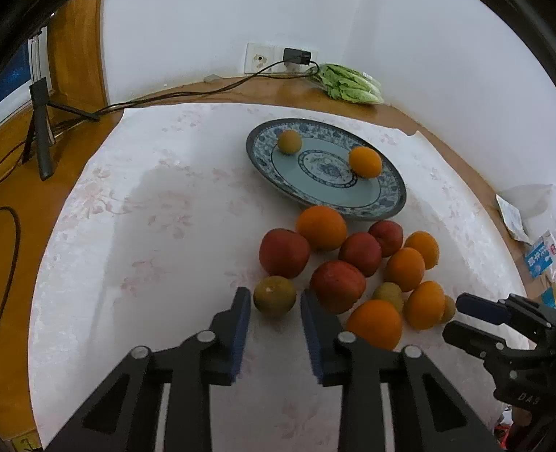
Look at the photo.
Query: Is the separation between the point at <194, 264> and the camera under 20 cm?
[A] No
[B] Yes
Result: [B] Yes
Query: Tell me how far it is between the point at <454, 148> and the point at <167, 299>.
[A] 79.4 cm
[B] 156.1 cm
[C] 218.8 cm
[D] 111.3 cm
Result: [A] 79.4 cm
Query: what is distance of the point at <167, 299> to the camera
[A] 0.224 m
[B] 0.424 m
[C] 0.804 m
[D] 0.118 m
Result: [D] 0.118 m
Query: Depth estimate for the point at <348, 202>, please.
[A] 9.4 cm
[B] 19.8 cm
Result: [B] 19.8 cm
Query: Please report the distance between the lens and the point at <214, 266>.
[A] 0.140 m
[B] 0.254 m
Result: [A] 0.140 m
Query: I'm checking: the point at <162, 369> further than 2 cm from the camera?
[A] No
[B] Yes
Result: [B] Yes
